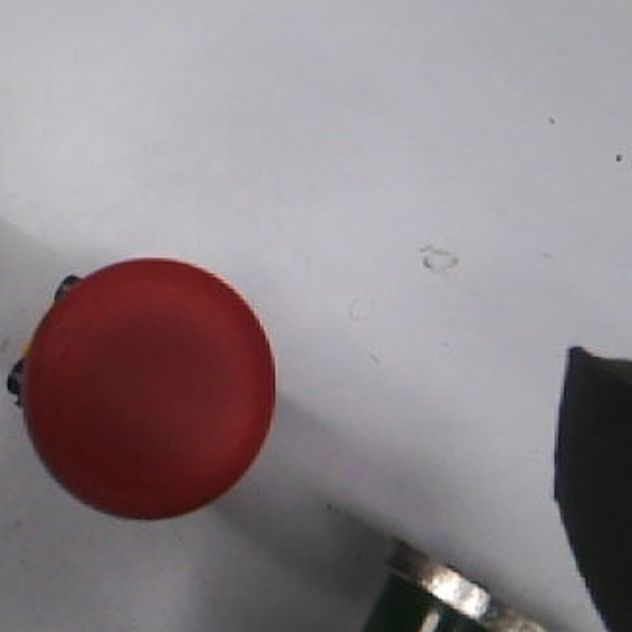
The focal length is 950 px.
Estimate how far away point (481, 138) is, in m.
0.24
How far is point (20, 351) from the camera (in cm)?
21.4
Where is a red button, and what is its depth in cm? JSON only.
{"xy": [148, 377], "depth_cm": 14.4}
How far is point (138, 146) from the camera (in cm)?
22.7
